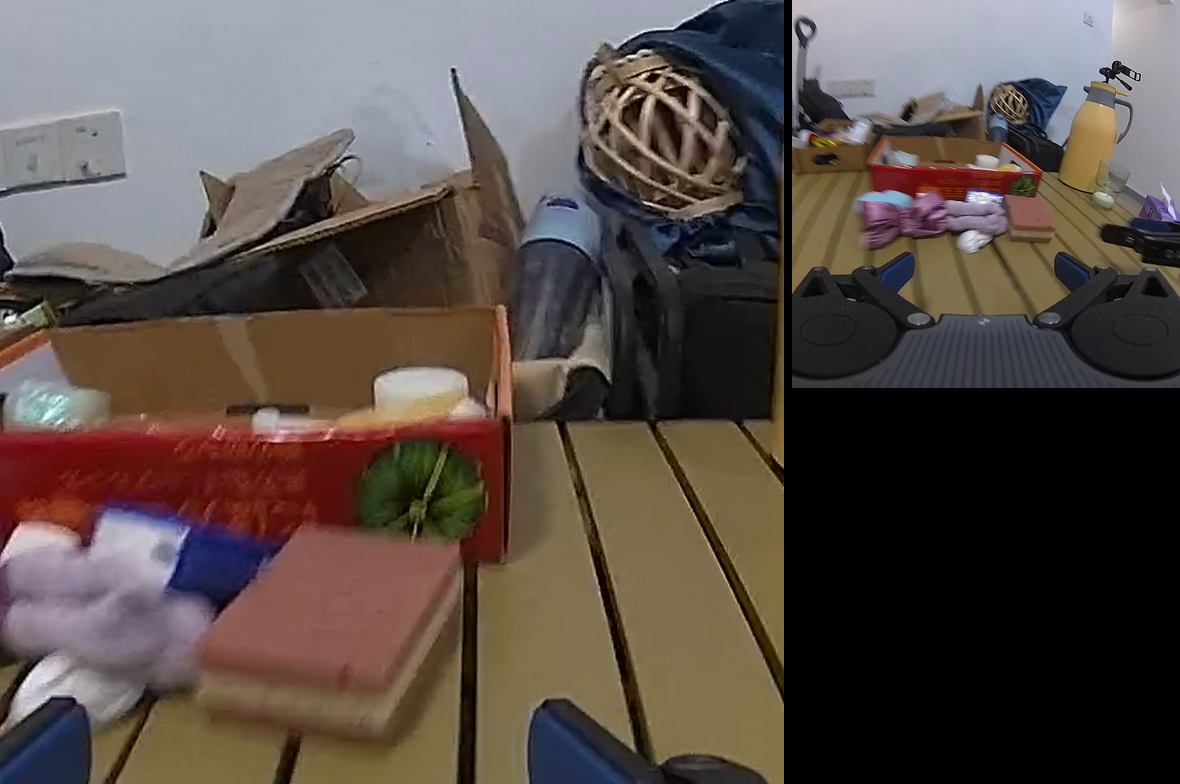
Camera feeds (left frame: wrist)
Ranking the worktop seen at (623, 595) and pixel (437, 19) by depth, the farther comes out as pixel (437, 19).
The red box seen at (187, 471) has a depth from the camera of 0.407 m.
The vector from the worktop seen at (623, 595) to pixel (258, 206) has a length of 0.539 m.
